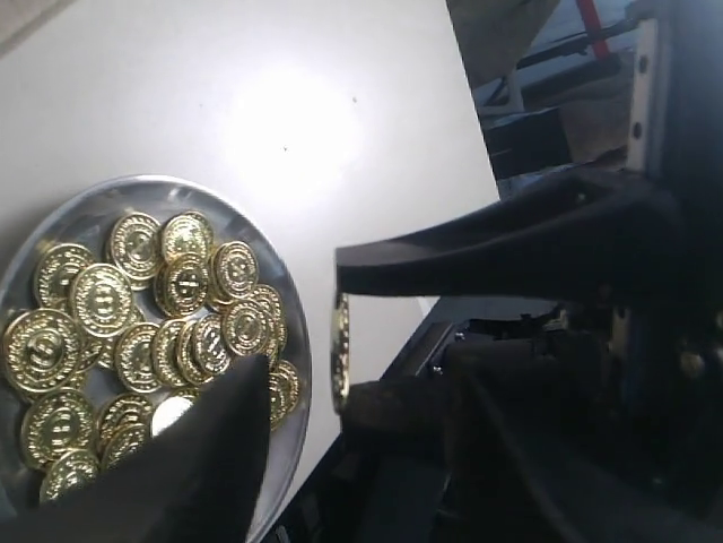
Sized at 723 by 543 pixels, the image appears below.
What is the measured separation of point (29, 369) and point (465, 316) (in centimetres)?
45.7

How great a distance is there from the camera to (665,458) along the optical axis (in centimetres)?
13.9

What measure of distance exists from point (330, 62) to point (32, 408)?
373 mm

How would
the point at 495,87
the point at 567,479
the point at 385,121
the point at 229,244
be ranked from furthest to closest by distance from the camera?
the point at 495,87
the point at 385,121
the point at 229,244
the point at 567,479

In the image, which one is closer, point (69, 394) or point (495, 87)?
point (69, 394)

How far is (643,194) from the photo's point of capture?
129mm

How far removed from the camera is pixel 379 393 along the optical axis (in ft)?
0.512

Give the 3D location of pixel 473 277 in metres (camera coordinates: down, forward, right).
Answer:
(0.008, 0.136, 0.028)

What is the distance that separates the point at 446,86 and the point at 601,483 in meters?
0.741

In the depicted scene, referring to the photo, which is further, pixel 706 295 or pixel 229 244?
pixel 229 244

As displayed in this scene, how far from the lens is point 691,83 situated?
125 millimetres

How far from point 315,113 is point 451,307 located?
0.272 m

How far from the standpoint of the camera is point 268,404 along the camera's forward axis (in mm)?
124

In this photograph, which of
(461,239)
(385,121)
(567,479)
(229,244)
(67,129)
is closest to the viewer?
(567,479)

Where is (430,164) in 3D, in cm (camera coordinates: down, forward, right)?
(-9.7, 66.2, 8.5)

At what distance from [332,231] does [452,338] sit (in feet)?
0.604

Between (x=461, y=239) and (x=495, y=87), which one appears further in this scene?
(x=495, y=87)

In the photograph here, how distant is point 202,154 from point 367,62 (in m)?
0.280

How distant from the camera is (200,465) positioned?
75 mm

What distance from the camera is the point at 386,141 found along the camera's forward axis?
22.45 inches

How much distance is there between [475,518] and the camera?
3.96 inches

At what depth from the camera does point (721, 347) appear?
12.7 cm

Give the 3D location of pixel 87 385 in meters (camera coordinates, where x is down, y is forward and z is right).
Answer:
(0.062, 0.253, -0.122)
